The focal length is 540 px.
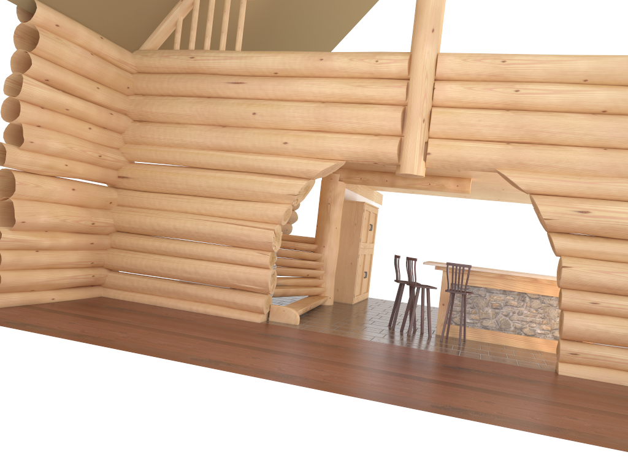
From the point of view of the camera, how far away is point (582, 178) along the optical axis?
7597 millimetres

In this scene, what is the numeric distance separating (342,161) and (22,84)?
4.70 m

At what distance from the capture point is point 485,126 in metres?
7.95

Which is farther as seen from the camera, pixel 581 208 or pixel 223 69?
pixel 223 69

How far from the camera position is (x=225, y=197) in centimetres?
932

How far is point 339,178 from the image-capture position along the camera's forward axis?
12031 millimetres

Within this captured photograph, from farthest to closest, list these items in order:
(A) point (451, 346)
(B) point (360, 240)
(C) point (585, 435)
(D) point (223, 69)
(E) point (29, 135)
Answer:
1. (B) point (360, 240)
2. (D) point (223, 69)
3. (A) point (451, 346)
4. (E) point (29, 135)
5. (C) point (585, 435)

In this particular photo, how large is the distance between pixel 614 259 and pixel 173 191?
7034 mm

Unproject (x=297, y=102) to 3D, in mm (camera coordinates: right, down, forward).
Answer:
(-276, -2182, 8896)

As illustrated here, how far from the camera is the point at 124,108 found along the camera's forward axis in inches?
380

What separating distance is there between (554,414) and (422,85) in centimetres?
490

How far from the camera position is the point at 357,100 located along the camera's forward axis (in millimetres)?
8665

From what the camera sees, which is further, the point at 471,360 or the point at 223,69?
the point at 223,69

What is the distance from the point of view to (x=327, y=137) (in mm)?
8655

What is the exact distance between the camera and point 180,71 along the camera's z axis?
960 cm

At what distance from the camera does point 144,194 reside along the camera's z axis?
9.72 m

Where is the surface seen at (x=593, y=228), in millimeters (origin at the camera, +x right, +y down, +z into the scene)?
(3844, -97, 7484)

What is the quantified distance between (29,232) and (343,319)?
548cm

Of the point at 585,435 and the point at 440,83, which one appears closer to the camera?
the point at 585,435

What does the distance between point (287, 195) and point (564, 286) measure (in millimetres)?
4373

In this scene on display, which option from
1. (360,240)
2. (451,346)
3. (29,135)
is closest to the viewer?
(29,135)

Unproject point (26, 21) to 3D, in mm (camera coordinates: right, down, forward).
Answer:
(-4102, -3051, 7765)

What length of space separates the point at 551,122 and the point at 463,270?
2.63 meters
